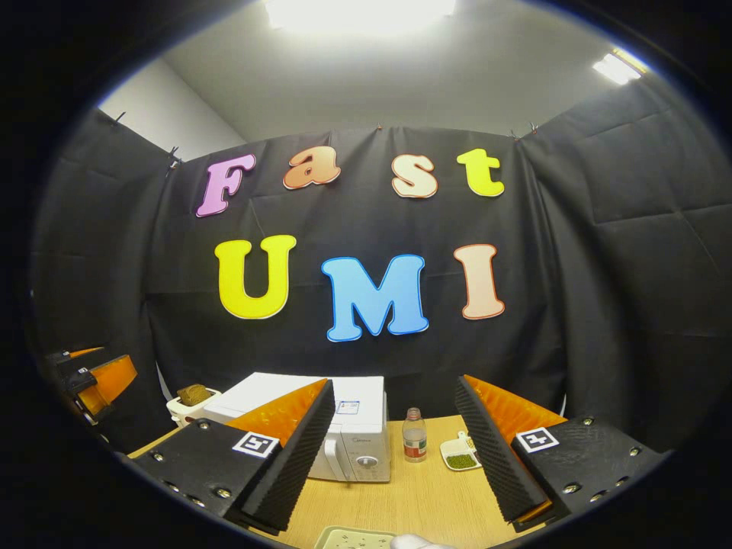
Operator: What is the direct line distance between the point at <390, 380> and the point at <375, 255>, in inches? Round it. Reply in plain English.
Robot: The distance is about 19 inches.
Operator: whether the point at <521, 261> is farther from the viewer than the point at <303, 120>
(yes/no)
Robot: no
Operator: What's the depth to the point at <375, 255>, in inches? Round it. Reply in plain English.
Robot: Approximately 33 inches.
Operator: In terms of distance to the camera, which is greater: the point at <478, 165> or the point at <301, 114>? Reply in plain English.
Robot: That's the point at <301, 114>.
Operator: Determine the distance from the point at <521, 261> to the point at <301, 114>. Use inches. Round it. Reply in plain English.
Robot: Best guess: 95 inches.
